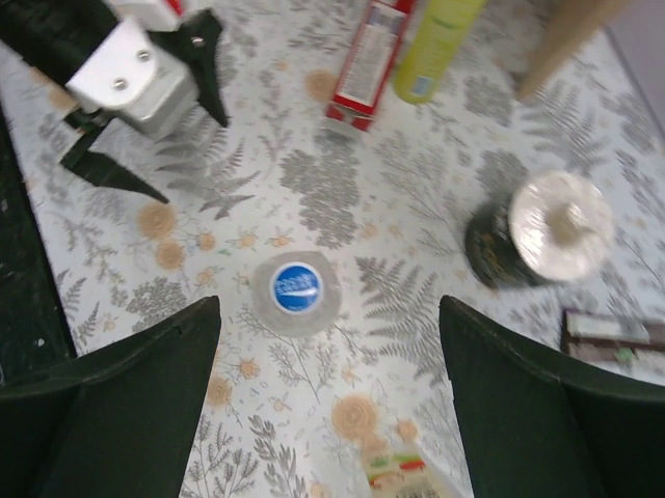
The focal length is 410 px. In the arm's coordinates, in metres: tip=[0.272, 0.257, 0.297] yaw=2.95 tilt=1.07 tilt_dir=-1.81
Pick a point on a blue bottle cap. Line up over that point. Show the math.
Blue bottle cap: at (296, 285)
Spot straight below the gripper: (310, 324)
Offset right in the image ≈ -0.013 m
Offset up in the image ≈ 0.015 m
Image right, in the arm's axes = (cos(yaw), sin(yaw)) = (cos(2.95), sin(2.95)) = (-0.982, 0.190)
Image up, in the arm's axes = (-sin(yaw), cos(yaw)) = (-0.190, -0.982)
Move = offset right * image right + offset up * image up = -0.013 * (-0.982, 0.190) + 0.015 * (-0.190, -0.982) = (0.010, -0.017) m
Goal = tip + move = (0.272, 0.257) + (0.010, -0.017) = (0.282, 0.240) m
Length of the move = sqrt(0.010^2 + (-0.017)^2) = 0.01972 m
Lined up before moving (within 0.02 m)? 0.01972 < 0.02, so yes
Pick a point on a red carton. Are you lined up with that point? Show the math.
Red carton: at (366, 72)
Spot straight below the gripper: (310, 324)
Offset right in the image ≈ 0.055 m
Offset up in the image ≈ 0.263 m
Image right, in the arm's axes = (cos(yaw), sin(yaw)) = (cos(2.95), sin(2.95)) = (-0.982, 0.190)
Image up, in the arm's axes = (-sin(yaw), cos(yaw)) = (-0.190, -0.982)
Move = offset right * image right + offset up * image up = 0.055 * (-0.982, 0.190) + 0.263 * (-0.190, -0.982) = (-0.104, -0.248) m
Goal = tip + move = (0.272, 0.257) + (-0.104, -0.248) = (0.168, 0.009) m
Length of the move = sqrt((-0.104)^2 + (-0.248)^2) = 0.269 m
Lined up (within 0.02 m)? 0.269 >= 0.02, so no
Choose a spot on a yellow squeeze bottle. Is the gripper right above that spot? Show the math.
Yellow squeeze bottle: at (449, 20)
Spot straight below the gripper: (310, 324)
Offset right in the image ≈ 0.112 m
Offset up in the image ≈ 0.253 m
Image right, in the arm's axes = (cos(yaw), sin(yaw)) = (cos(2.95), sin(2.95)) = (-0.982, 0.190)
Image up, in the arm's axes = (-sin(yaw), cos(yaw)) = (-0.190, -0.982)
Move = offset right * image right + offset up * image up = 0.112 * (-0.982, 0.190) + 0.253 * (-0.190, -0.982) = (-0.158, -0.227) m
Goal = tip + move = (0.272, 0.257) + (-0.158, -0.227) = (0.114, 0.030) m
Length of the move = sqrt((-0.158)^2 + (-0.227)^2) = 0.277 m
Lined up (within 0.02 m)? 0.277 >= 0.02, so no
